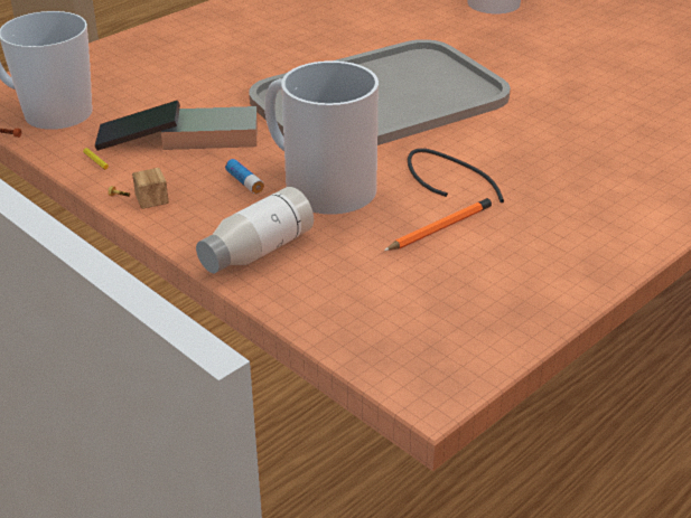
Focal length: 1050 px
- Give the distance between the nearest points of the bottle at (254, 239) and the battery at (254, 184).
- 0.051 m
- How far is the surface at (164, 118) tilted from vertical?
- 74°
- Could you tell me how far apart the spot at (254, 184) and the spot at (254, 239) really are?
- 0.121 m
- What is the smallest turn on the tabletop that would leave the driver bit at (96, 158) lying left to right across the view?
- 51°
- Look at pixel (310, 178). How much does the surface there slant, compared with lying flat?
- 90°
